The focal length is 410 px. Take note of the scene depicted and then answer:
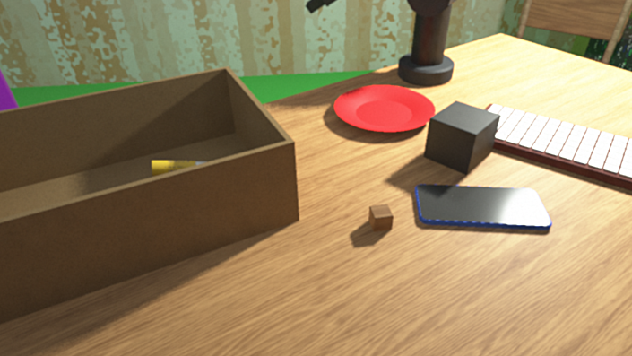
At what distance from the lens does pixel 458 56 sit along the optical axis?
0.99 metres

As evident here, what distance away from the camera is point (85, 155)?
2.044 feet

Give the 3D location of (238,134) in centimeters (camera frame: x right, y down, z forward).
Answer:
(-13.0, -7.4, 69.8)

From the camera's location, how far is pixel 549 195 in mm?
567

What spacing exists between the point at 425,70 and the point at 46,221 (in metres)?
0.70

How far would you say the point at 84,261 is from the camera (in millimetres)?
428

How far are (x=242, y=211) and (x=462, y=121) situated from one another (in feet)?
1.11

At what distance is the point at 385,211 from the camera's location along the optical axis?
514mm

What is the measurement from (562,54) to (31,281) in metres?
1.11

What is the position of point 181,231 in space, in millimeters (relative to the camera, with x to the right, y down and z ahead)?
(-151, 60, 463)

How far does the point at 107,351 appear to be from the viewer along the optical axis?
1.301 feet

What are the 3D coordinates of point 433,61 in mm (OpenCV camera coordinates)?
(240, -238, 847)

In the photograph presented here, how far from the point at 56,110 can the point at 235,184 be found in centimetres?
30.9

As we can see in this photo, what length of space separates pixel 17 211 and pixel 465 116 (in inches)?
25.37

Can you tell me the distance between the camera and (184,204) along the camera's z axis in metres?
0.45

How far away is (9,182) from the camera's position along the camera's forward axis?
1.950 feet

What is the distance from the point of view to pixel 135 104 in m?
0.62
